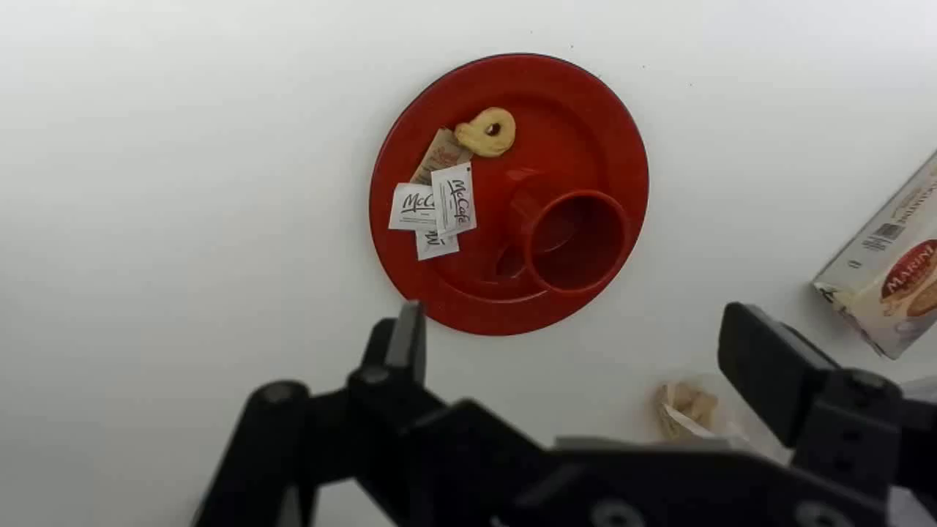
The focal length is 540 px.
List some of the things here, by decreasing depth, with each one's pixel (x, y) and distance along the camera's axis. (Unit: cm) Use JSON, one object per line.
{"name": "clear plastic snack bag", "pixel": [708, 406], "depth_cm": 62.2}
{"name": "biscuit box", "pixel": [883, 282], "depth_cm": 55.7}
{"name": "red mug", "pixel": [568, 240], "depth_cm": 52.7}
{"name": "white sugar packet", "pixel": [430, 244], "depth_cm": 48.9}
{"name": "red plate", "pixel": [569, 123], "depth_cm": 47.9}
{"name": "white sugar packet", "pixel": [452, 187], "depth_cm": 47.2}
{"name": "white sugar packet", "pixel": [413, 206], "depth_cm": 46.8}
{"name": "brown sugar packet", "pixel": [444, 151], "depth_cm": 46.1}

